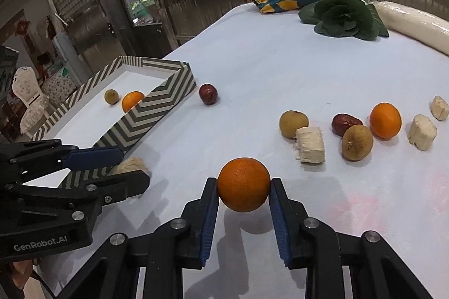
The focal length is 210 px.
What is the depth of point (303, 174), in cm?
15.1
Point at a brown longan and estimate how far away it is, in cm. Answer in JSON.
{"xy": [111, 96], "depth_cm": 26.8}
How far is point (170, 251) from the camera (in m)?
0.062
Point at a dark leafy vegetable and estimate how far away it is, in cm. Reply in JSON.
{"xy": [345, 18], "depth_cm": 29.7}
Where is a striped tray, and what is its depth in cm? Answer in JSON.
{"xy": [145, 112], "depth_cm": 20.5}
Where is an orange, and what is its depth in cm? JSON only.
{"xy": [243, 184], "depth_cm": 10.7}
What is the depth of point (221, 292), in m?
0.102
